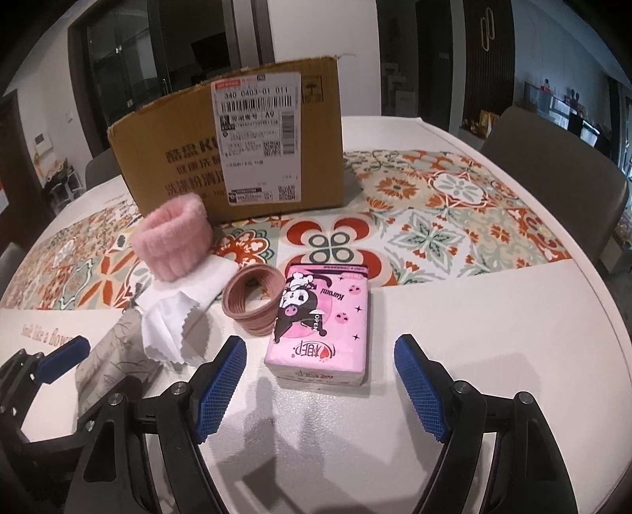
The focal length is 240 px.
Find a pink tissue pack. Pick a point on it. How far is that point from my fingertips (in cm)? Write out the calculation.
Where the fingertips would meet: at (321, 339), depth: about 12.9 cm
Pink tissue pack: at (319, 336), depth: about 11.9 cm
Ahead = object depth - fingertip depth = 11.9 - 12.9 = -1.0 cm
Right of the fingertips: about -0.1 cm
Down from the fingertips: about -0.5 cm
Distance = sqrt(ahead^2 + right^2 + down^2) = sqrt((-1.0)^2 + (-0.1)^2 + (-0.5)^2) = 1.1 cm
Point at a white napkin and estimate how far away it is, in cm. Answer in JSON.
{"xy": [168, 304], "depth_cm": 14.4}
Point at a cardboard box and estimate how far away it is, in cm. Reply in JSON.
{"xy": [165, 147], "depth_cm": 16.8}
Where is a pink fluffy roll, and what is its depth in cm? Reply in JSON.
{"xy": [172, 240], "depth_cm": 16.5}
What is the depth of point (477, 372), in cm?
11.9
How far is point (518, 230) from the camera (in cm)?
20.4
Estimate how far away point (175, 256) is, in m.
0.174
